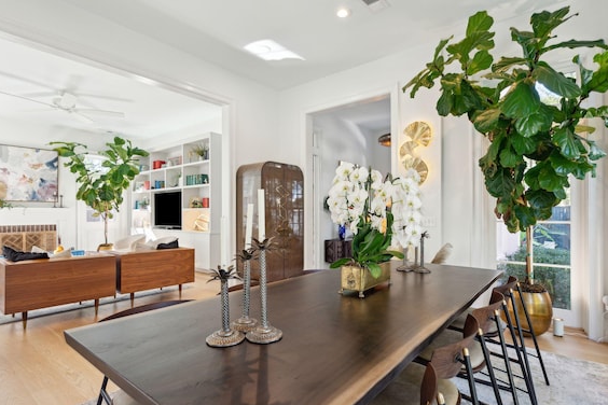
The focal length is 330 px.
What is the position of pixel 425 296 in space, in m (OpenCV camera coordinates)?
(0.57, 0.44, 1.53)

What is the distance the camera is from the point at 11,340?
305 cm

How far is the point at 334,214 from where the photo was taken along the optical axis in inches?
59.0

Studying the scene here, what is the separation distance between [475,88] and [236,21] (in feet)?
7.99

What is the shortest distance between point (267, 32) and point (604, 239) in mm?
3845

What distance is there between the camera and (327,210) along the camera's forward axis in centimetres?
647

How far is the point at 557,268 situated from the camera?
123 inches

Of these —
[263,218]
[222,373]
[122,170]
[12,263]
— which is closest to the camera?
[222,373]

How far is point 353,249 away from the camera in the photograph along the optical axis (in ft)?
5.08

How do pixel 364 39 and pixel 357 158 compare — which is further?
pixel 357 158

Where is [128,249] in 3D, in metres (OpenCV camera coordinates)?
(-2.53, 0.69, 4.91)

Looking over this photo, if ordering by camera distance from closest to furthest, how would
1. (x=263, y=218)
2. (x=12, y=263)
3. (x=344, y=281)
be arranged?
1. (x=263, y=218)
2. (x=344, y=281)
3. (x=12, y=263)

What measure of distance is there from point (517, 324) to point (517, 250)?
1793mm

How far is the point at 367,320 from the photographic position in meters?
1.19

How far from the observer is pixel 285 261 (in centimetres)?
468

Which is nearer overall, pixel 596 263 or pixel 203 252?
pixel 596 263

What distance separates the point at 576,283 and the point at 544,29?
229 centimetres

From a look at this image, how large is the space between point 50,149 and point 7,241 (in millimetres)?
2042

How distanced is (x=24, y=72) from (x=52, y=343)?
3.84 m

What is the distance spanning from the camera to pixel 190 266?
15.7 ft

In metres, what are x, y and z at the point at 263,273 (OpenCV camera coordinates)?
(-0.13, 0.22, 1.04)

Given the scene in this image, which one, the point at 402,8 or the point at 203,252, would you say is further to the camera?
the point at 203,252

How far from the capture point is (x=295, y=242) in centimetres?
487
